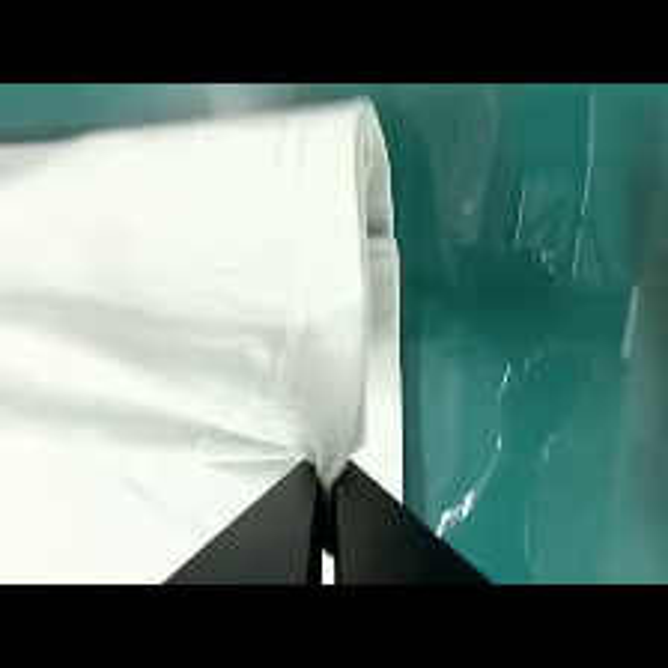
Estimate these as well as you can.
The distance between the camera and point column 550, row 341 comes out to 25.1 cm.
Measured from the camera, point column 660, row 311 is 23.8 cm away.
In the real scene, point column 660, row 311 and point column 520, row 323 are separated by 4.6 cm, point to point.
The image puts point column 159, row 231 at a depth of 25.3 cm.
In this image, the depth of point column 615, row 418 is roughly 25.3 cm.
